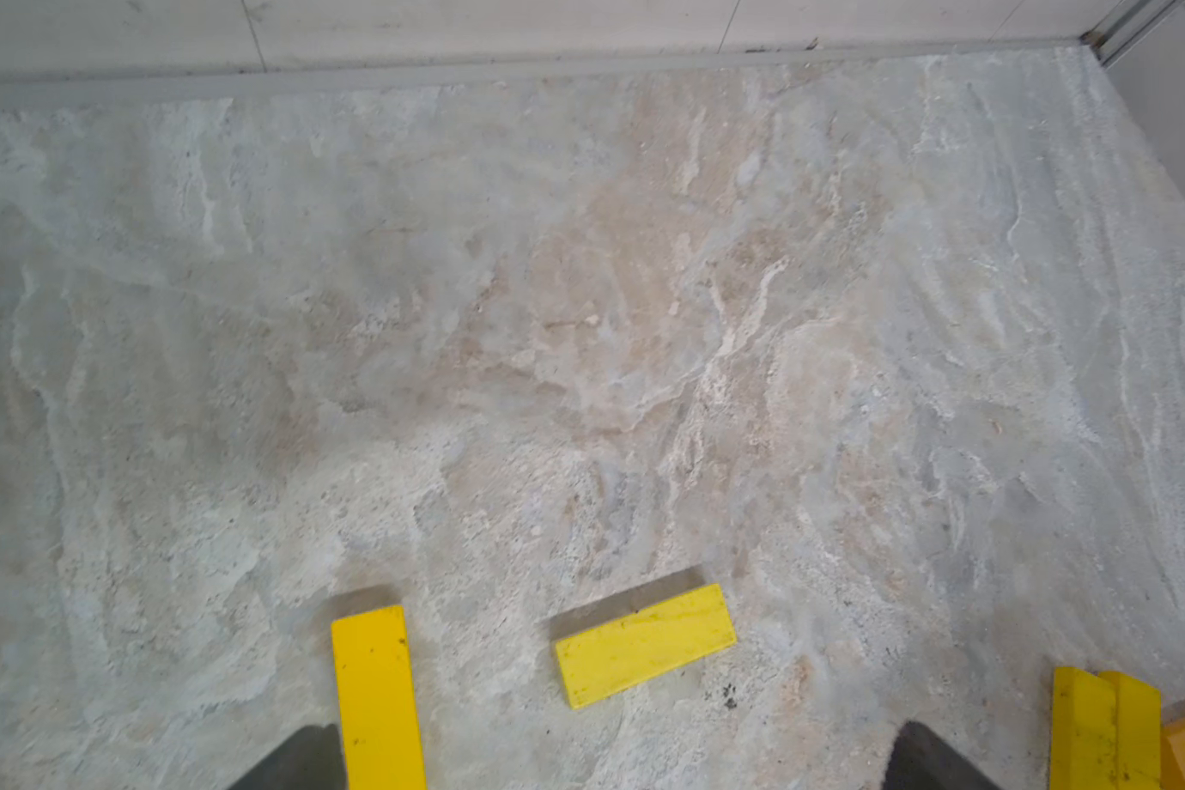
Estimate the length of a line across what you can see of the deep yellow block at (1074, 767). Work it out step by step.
Actual size ≈ 3.8 cm
Edge pixels: (1050, 767), (1115, 767)
Size in pixels = 1115 − 1050 = 65 px
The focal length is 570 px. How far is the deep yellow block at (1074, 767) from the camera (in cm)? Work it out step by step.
Distance = focal length × actual size ÷ size in pixels = 570 × 3.8 ÷ 65 = 33.3 cm
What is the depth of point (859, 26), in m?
0.470
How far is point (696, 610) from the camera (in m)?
0.282
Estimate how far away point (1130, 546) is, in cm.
38.7
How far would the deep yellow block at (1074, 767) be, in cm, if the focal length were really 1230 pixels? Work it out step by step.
Distance = focal length × actual size ÷ size in pixels = 1230 × 3.8 ÷ 65 = 71.9 cm
